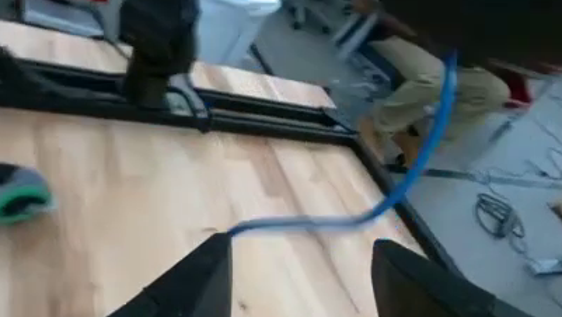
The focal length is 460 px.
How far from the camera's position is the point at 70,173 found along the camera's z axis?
0.453 meters

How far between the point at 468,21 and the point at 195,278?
0.254ft

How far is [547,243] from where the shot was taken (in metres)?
2.689

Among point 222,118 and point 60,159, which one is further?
point 222,118

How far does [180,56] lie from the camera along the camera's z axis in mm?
528

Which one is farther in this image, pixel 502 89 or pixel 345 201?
pixel 502 89

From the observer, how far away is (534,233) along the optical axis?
2.724 metres

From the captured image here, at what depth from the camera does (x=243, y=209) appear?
1.757 feet

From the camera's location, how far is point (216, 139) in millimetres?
616

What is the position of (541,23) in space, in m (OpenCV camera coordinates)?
(0.052, -0.027, 0.093)

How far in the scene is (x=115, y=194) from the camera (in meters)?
0.461

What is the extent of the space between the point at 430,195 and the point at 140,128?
7.089ft

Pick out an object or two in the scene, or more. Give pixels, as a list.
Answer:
- free strand [374,209]

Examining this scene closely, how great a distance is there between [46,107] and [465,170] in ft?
9.357

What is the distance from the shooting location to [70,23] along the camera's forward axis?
1.823 meters

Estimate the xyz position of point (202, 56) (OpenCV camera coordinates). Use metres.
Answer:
(-0.314, -0.402, 1.806)

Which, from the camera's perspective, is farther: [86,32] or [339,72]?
[339,72]

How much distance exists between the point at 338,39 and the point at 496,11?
235.9cm
